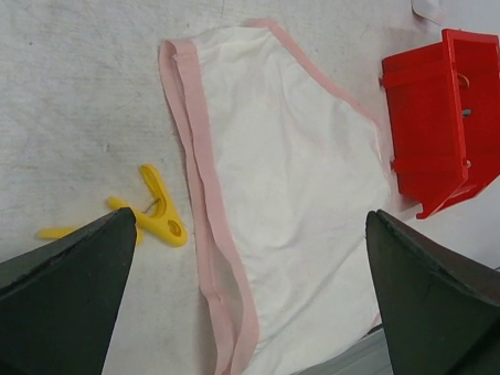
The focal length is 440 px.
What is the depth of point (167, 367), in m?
0.282
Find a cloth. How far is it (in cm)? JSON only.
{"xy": [287, 177], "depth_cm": 35.7}
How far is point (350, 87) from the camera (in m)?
0.420
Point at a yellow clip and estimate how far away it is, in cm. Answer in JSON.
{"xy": [165, 224], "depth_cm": 27.2}
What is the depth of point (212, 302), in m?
0.293
